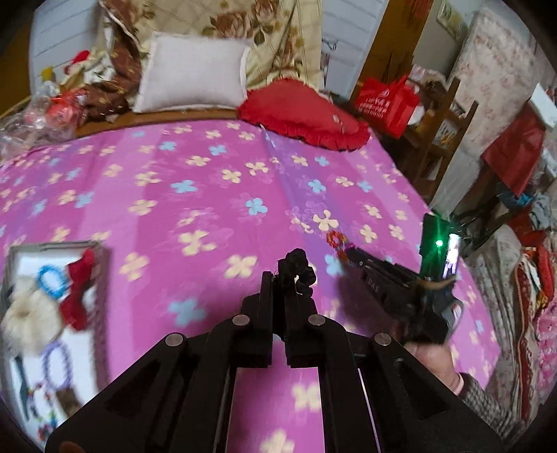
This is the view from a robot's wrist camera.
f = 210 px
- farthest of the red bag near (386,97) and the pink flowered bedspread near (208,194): red bag
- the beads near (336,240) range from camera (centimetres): 34.9
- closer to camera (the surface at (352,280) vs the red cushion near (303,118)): surface at (352,280)
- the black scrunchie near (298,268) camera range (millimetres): 115
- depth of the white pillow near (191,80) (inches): 22.2
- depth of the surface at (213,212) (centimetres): 32.5
